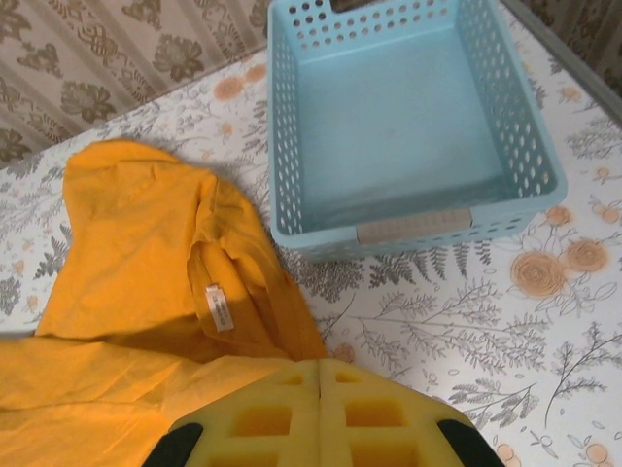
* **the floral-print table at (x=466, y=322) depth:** 30.9 centimeters
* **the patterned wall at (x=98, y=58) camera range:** 47.2 centimeters
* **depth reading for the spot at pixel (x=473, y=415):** 28.2 centimeters
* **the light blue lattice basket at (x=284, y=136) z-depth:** 35.7 centimeters
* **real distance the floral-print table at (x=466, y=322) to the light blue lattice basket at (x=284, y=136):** 22.9 centimeters
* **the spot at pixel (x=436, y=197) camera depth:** 35.6 centimeters
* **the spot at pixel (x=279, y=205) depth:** 30.7 centimeters
